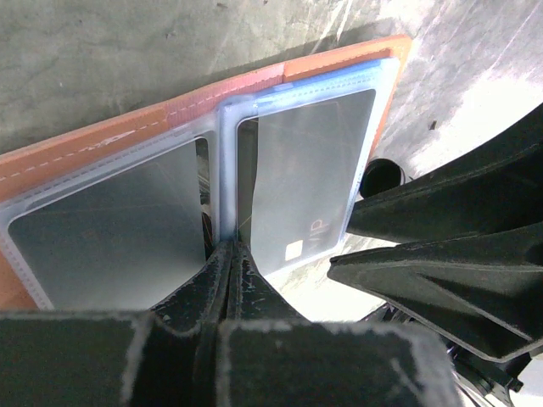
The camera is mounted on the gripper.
How far does the spot at (378, 80) lie from the point of view of this shot? Reply in plain English. It's 0.135m away.
Measure the spot at (138, 30) to the grey-blue credit card located at (107, 233), straight line. Reply in plain English. Somewhere around 0.052m.
Camera-to-spot at (70, 270) range? Reply in plain English. Looks like 0.094m.
Would the spot at (318, 233) be farther from the viewpoint than the grey-blue credit card located at (107, 233)? Yes.
How far off is the spot at (73, 115) from whoever took this picture? Reply in plain English. 0.083m, roughly.
Depth reading at the spot at (120, 137)? Reply in plain English. Depth: 0.089m.
How far does the spot at (265, 87) lie from the point of view of this shot? Reply in plain English. That's 0.113m.
Could you estimate how far the spot at (138, 30) is from the camera? Reply in plain English. Looks like 0.083m.
